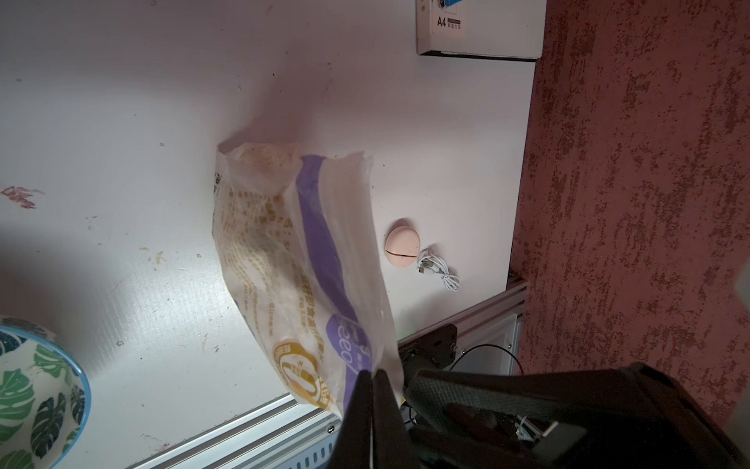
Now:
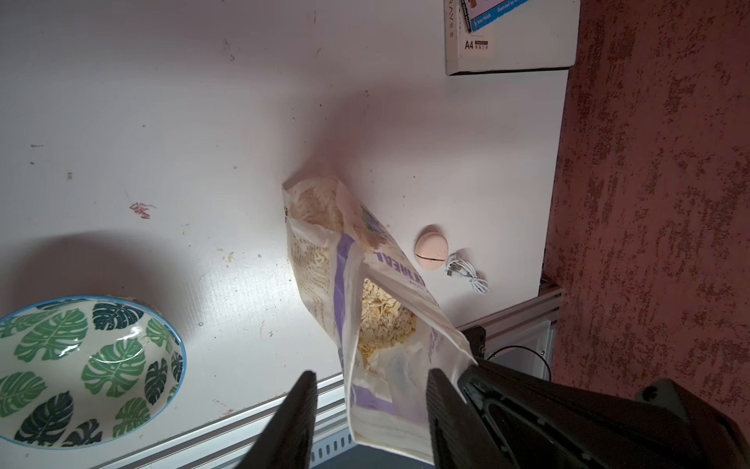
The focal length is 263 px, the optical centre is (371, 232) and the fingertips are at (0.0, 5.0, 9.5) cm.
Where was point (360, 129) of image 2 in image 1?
[321, 106]
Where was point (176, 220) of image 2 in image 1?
[77, 211]
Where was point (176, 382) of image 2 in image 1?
[76, 424]
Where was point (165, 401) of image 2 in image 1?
[59, 451]
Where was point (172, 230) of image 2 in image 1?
[73, 223]
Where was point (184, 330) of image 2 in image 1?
[95, 352]
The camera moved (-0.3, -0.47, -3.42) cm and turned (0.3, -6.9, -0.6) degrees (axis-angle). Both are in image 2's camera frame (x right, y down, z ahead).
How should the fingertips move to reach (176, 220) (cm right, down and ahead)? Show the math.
In image 1: (77, 211)
Lens distortion: small
Without the rotation = (77, 211) rotated by (-0.3, 6.9, 0.6) degrees = (140, 212)
Disparity in x = 140 - 176 = -36 px
Pixels from centre = 140 - 371 = -231 px
Depth = (focal length * move right - pixels from centre * move ahead) / disparity = (263 * (-0.3) - (-231) * (-3.42)) / (-36) = (-78.9 - 790.02) / (-36) = -868.92 / (-36) = 24.1 cm
Right of the camera = (x - centre x) * depth / focal length = (176 - 371) * 24.1 / 263 = -17.9 cm
Down from the camera = (y - centre y) * depth / focal length = (220 - 232) * 24.1 / 263 = -1.1 cm
Offset = (right, down, depth) - fingertips = (-17.9, -1.1, 24.1) - (0.0, 5.0, 9.5) = (-17.9, -6.1, 14.6) cm
Is that point where the fingertips would close? no
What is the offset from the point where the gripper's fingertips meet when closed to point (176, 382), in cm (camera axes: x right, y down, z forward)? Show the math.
In image 1: (76, 424)
Lens distortion: small
Without the rotation = (76, 424) rotated by (-0.3, 6.9, 0.6) degrees = (137, 401)
Disparity in x = 137 - 176 = -39 px
Pixels from centre = 137 - 371 = -234 px
Depth = (focal length * move right - pixels from centre * move ahead) / disparity = (263 * (-0.3) - (-234) * (-3.42)) / (-39) = (-78.9 - 800.28) / (-39) = -879.18 / (-39) = 22.5 cm
Right of the camera: about -16.8 cm
Down from the camera: about 12.0 cm
Offset = (right, down, depth) - fingertips = (-16.8, 12.0, 22.5) - (0.0, 5.0, 9.5) = (-16.8, 7.0, 13.0) cm
Is that point where the fingertips would close? no
